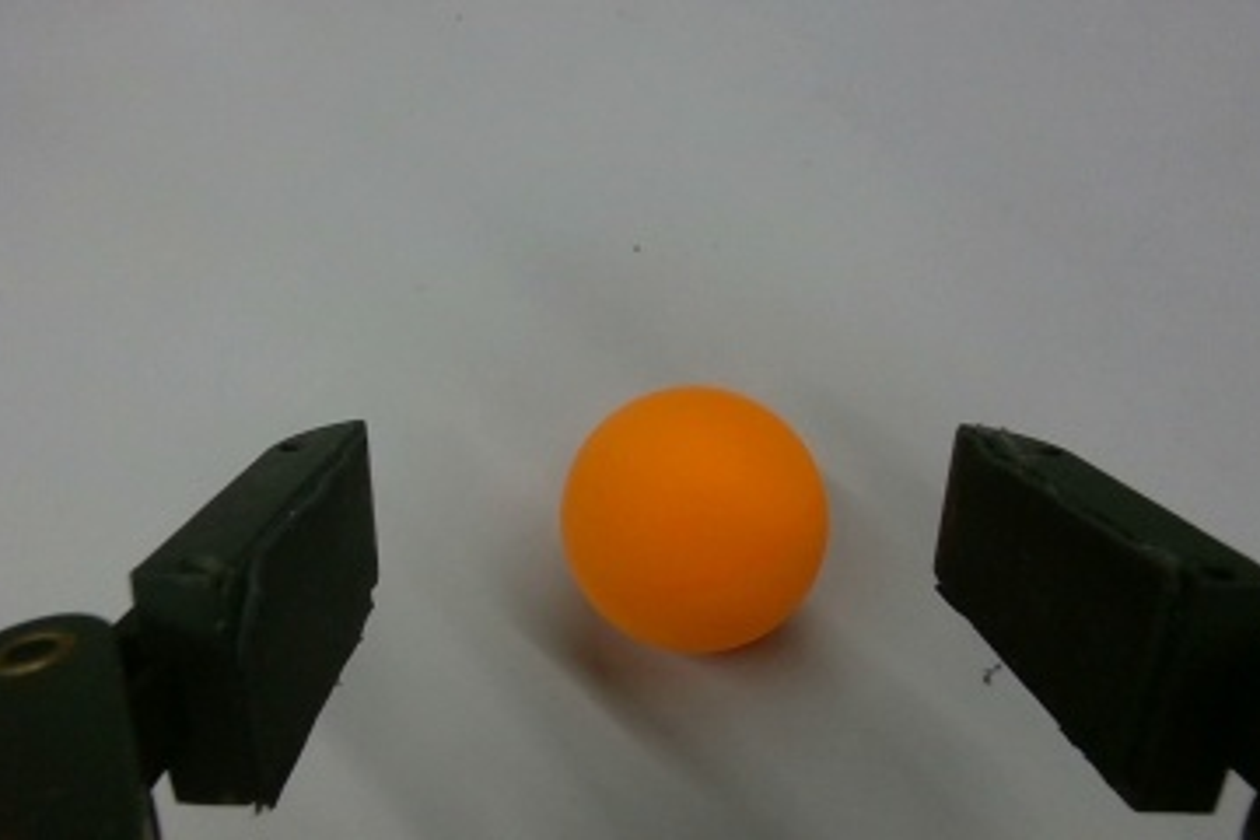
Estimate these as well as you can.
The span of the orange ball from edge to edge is 3.8 cm.
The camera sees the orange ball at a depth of 10.0 cm.
